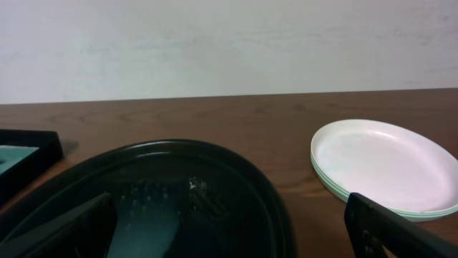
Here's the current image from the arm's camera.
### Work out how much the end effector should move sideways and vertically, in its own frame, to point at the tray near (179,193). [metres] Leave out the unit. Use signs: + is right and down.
[-0.067, 0.148]

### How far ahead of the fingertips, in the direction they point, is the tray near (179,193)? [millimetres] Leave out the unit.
186

